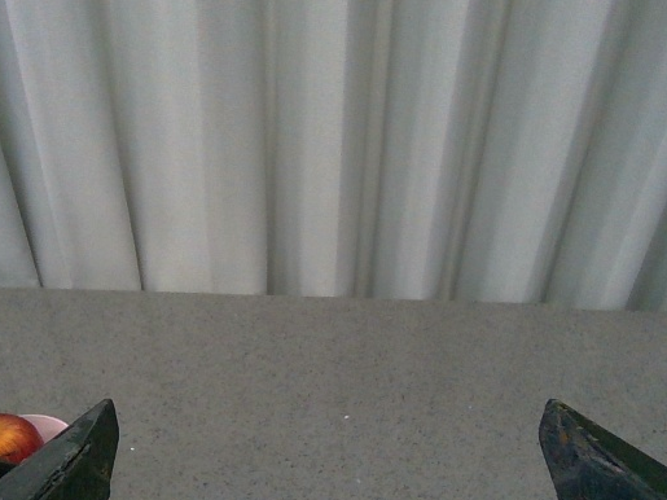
left-right and up-down from the tool axis to the apple near [7, 435]:
20.5 cm left, 20.5 cm down
the apple near [7, 435] offset from the jaw tips along pointing direction:
19.5 cm
